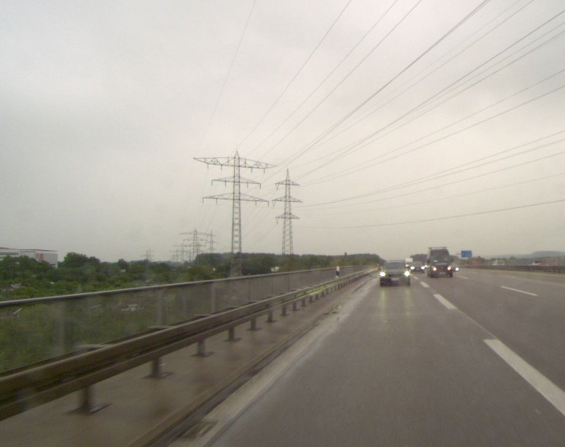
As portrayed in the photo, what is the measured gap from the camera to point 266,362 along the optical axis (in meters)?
7.74

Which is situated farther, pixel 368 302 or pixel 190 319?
pixel 368 302

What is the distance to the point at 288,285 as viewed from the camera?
17.0 m

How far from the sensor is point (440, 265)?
40.1 metres

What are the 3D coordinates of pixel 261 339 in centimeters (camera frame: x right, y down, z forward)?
(-37, 233, 962)

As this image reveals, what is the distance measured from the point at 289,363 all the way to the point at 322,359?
571 mm

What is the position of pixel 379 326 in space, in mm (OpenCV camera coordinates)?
(2473, 2593, 11471)

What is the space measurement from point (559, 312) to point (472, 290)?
9829 mm

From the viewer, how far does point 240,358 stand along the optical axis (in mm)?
7873

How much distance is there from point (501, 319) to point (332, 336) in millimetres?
4412

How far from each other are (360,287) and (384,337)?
16642 mm

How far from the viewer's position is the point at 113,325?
7.10 meters

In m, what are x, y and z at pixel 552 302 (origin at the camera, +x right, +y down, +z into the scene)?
(8.86, 2.57, 13.68)

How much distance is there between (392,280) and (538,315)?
1639 cm

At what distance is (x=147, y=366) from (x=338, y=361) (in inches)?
133

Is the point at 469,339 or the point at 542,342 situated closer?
the point at 542,342

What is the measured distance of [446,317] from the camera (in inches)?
456

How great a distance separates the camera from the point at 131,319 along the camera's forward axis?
7461mm

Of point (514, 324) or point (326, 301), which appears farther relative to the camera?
point (326, 301)

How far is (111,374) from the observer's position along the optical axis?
4808mm

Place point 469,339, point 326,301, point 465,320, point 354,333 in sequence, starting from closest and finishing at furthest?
point 469,339
point 354,333
point 465,320
point 326,301

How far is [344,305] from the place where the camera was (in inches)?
656

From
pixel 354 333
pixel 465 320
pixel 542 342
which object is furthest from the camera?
pixel 465 320
